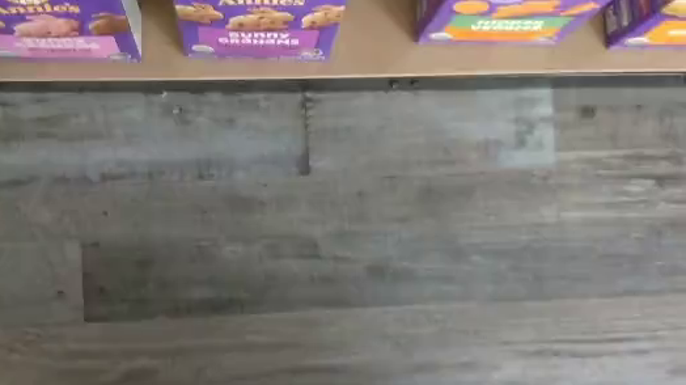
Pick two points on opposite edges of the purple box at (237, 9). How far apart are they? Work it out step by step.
Real span ≈ 13.6 cm
Edges: (176, 9), (344, 9)
Span in the image = 344 − 176 = 168 px
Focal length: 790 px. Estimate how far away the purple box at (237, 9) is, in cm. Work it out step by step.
Distance from the camera = focal length × real span / span in the image = 790 × 13.6 / 168 = 64.0 cm
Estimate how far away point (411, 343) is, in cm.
82.3
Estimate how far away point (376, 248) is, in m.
0.828
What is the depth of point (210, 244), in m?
0.821
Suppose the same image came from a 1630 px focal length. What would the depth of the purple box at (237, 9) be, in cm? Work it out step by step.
Distance from the camera = focal length × real span / span in the image = 1630 × 13.6 / 168 = 132.0 cm
